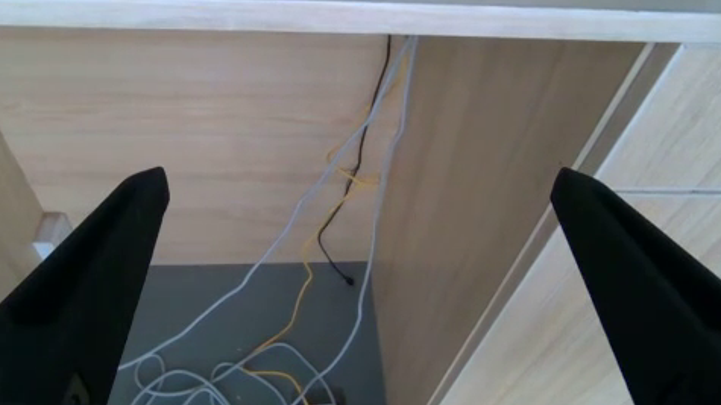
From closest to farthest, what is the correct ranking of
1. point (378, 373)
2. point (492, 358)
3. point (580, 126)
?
point (580, 126) → point (492, 358) → point (378, 373)

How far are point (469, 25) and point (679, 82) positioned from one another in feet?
0.474

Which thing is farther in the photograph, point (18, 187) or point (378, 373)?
point (378, 373)

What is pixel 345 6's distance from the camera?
0.830 ft

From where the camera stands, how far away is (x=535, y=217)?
1.539 feet

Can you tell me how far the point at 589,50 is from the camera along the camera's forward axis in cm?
39.3

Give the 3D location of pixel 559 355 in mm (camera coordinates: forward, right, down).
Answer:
(636, 242, 186)

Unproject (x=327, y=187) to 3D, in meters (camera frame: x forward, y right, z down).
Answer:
(1.092, -0.069, -0.032)

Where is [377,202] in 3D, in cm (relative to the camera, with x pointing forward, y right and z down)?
(113.7, 3.9, 0.1)

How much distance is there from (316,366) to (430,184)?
55.9 centimetres

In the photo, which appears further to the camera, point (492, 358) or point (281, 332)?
point (281, 332)

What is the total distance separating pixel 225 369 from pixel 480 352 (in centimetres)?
68.6

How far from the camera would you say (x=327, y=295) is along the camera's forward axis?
1.238m

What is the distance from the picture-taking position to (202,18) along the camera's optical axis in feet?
0.827

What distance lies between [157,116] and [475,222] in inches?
24.37

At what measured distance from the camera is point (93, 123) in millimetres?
916

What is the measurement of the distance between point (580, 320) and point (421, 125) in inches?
15.34

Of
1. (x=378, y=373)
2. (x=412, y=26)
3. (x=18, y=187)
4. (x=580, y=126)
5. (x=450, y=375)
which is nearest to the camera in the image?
(x=412, y=26)

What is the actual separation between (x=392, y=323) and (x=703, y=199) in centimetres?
71.8

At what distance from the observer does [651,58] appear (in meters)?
0.323

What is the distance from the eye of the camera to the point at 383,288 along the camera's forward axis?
1138 mm

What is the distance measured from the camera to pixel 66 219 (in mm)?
1082
